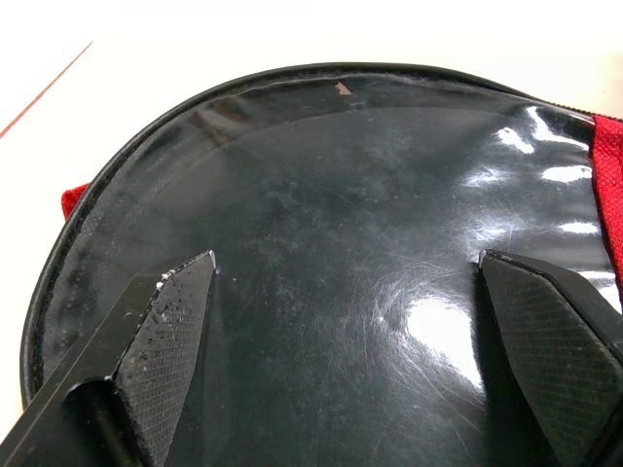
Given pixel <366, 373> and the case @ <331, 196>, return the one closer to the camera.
Pixel <366, 373> is closest.
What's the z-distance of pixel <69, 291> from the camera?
The depth is 10.3cm.
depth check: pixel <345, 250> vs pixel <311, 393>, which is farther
Probably pixel <345, 250>.
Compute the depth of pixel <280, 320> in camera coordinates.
Somewhere near 10.0cm.
